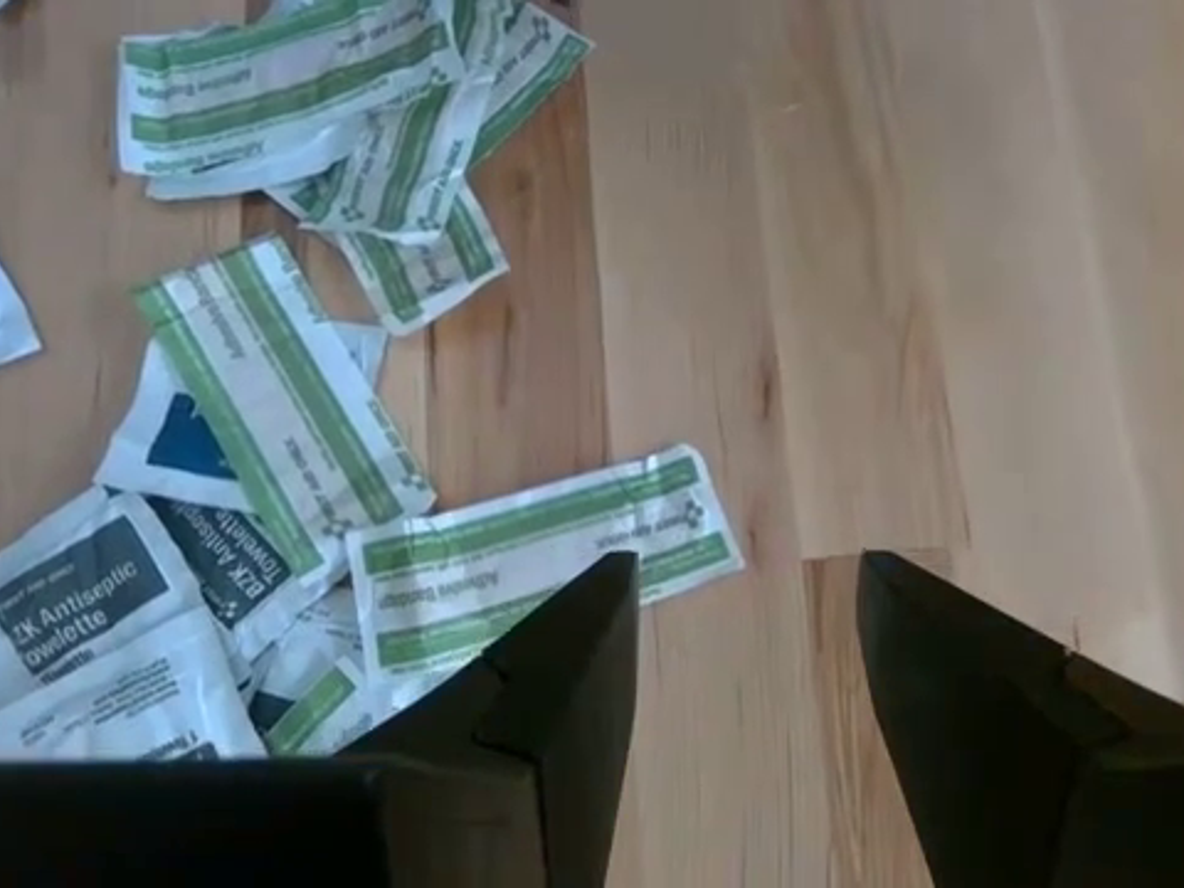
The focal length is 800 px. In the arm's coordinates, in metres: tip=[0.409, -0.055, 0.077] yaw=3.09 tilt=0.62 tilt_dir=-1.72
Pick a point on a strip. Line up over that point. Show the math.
Strip: pixel (538, 566)
Where the gripper would land: (703, 614)
Error right in the image ≈ -0.039 m
Error up in the image ≈ 0.010 m
Image right, in the arm's axes = (cos(yaw), sin(yaw)) = (cos(3.09), sin(3.09)) = (-0.999, 0.052)
Image up, in the arm's axes = (-sin(yaw), cos(yaw)) = (-0.052, -0.999)
Move = error right · image right + error up · image up = -0.039 · (-0.999, 0.052) + 0.010 · (-0.052, -0.999) = (0.038, -0.012) m
New position = tip + move = (0.409, -0.055) + (0.038, -0.012) = (0.447, -0.067) m
Distance to move = √(0.038² + (-0.012)²) = 0.040 m
Lined up before moving (within 0.02 m)? 0.040 ≥ 0.02, so no
